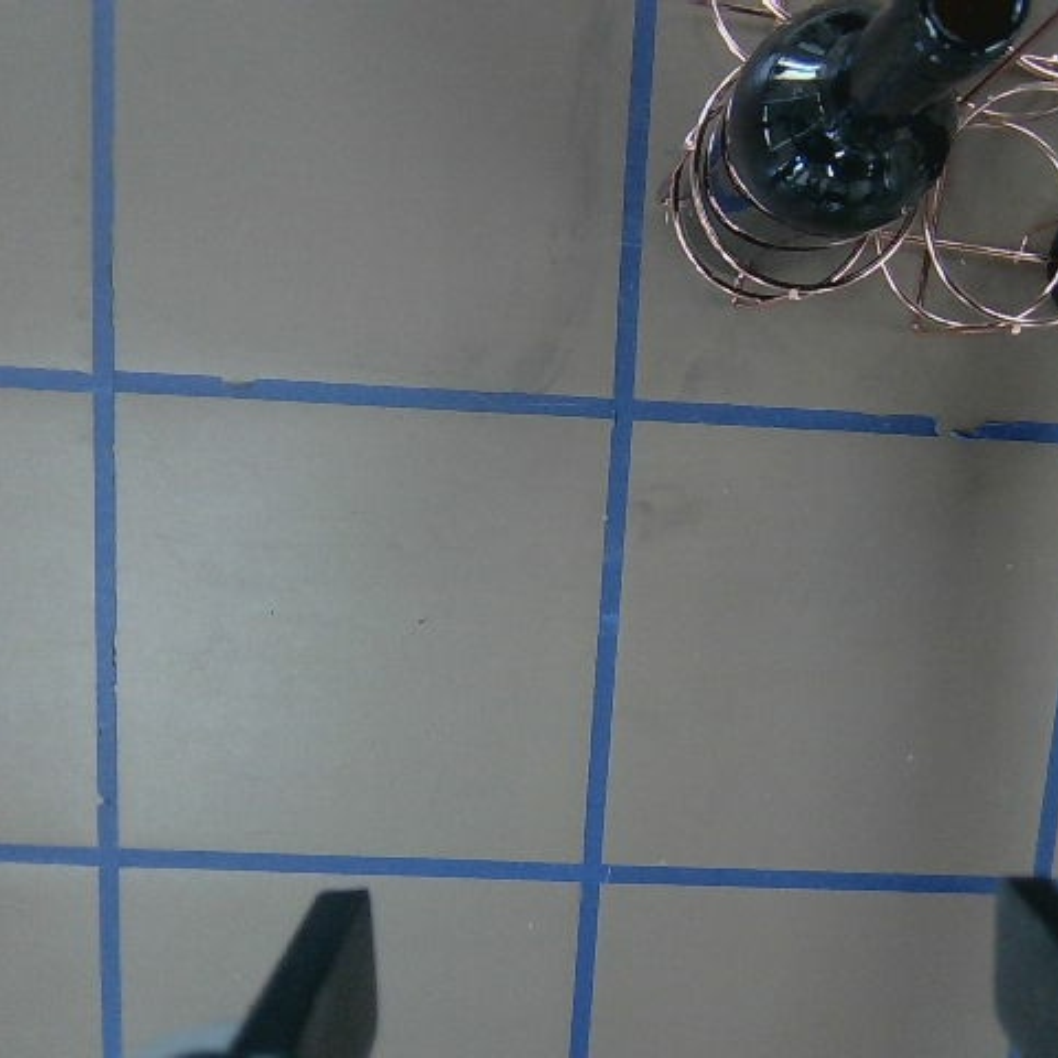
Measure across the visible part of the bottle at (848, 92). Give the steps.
Real size ≈ 6.5 cm
Endpoints: (763, 44), (948, 148)
Apparent size = sqrt((948 - 763)^2 + (148 - 44)^2) = 212 px
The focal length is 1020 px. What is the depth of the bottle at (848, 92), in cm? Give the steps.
Distance = focal length * real size / apparent size = 1020 * 6.5 / 212 = 31.3 cm
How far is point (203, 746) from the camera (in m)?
0.506
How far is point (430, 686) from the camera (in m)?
0.506
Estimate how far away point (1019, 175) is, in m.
0.479
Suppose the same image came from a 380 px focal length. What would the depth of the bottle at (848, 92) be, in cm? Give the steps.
Distance = focal length * real size / apparent size = 380 * 6.5 / 212 = 11.7 cm
